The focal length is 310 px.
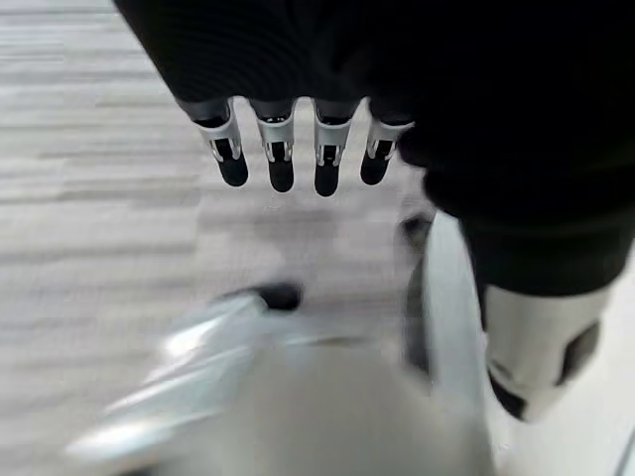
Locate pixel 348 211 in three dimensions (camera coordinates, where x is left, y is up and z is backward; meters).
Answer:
(-0.052, 0.093, -0.663)

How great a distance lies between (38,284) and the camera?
0.56 m

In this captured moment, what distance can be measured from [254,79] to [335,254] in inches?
21.82

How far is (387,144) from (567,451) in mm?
296

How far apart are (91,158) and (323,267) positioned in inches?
21.35

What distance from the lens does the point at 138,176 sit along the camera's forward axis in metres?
0.65

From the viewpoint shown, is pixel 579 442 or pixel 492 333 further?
pixel 579 442

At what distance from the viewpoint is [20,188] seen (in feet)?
2.04

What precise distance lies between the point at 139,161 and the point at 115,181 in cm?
6.5

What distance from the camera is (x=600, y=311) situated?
0.06 meters

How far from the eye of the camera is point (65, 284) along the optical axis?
562 mm

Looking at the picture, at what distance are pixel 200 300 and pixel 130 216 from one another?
231 millimetres

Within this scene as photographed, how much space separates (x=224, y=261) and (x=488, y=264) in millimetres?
576

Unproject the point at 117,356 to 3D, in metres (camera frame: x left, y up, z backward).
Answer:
(0.347, -0.170, -0.523)

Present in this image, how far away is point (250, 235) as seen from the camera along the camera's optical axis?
2.037ft

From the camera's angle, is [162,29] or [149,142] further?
[149,142]

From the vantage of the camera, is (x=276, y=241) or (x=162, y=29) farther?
(x=276, y=241)

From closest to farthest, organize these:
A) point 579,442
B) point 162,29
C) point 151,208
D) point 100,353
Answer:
point 162,29, point 579,442, point 100,353, point 151,208

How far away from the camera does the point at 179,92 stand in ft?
0.29

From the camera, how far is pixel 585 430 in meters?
0.26

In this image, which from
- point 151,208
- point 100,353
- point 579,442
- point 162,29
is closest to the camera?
point 162,29

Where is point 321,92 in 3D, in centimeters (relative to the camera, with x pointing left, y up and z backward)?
(0.1, 3.9, -7.4)

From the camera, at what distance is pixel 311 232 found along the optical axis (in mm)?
635
